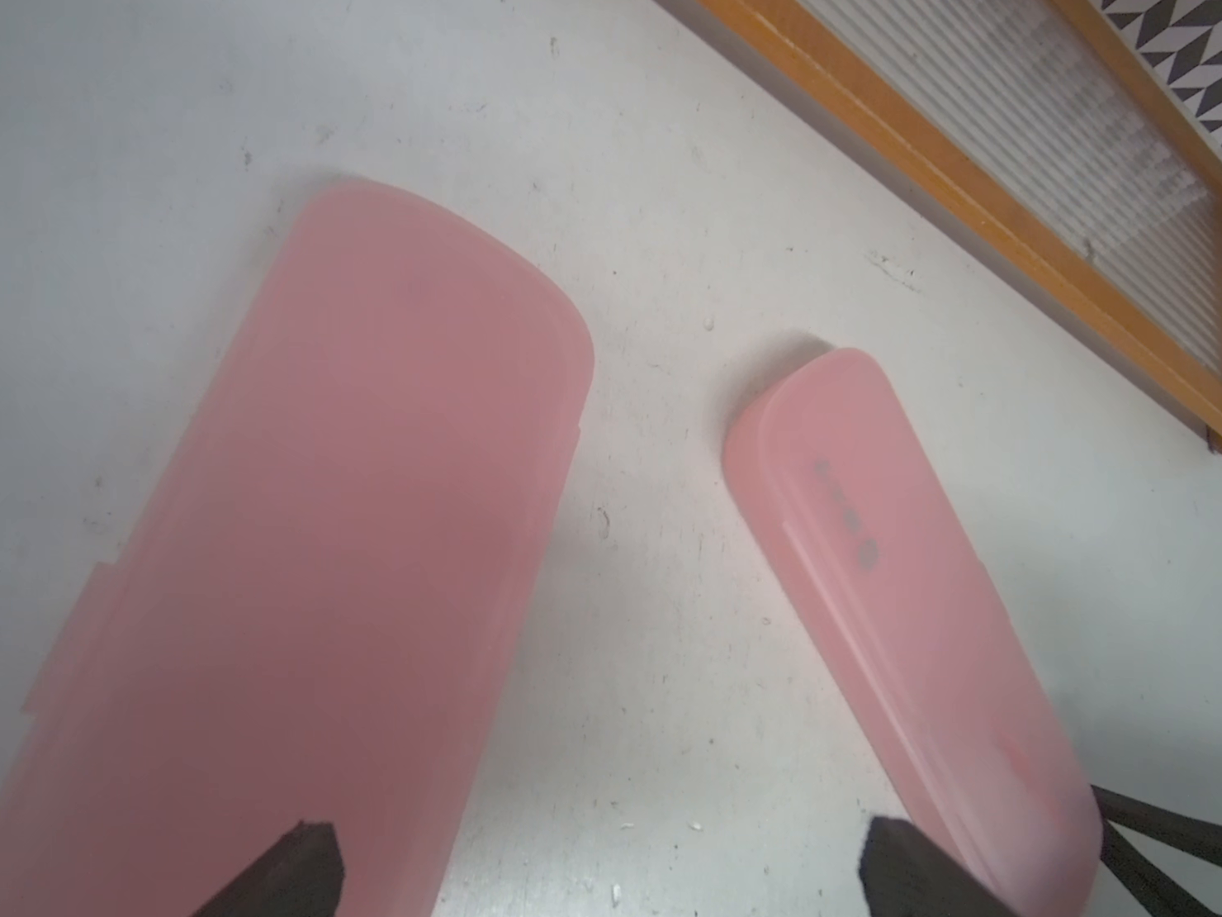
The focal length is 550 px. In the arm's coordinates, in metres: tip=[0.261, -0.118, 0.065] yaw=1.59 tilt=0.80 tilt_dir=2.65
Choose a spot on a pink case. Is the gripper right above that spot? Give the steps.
Pink case: at (270, 683)
Going straight down, the gripper lands at: (488, 776)
Offset right in the image ≈ -0.050 m
Offset up in the image ≈ 0.022 m
Image right, in the arm's axes = (cos(yaw), sin(yaw)) = (cos(1.59), sin(1.59)) = (-0.019, 1.000)
Image up, in the arm's axes = (-sin(yaw), cos(yaw)) = (-1.000, -0.019)
Move = offset right * image right + offset up * image up = -0.050 * (-0.019, 1.000) + 0.022 * (-1.000, -0.019) = (-0.021, -0.050) m
Goal = tip + move = (0.261, -0.118) + (-0.021, -0.050) = (0.240, -0.168) m
Distance to move = sqrt((-0.021)^2 + (-0.050)^2) = 0.054 m
Lined up (within 0.02 m)? 0.054 >= 0.02, so no
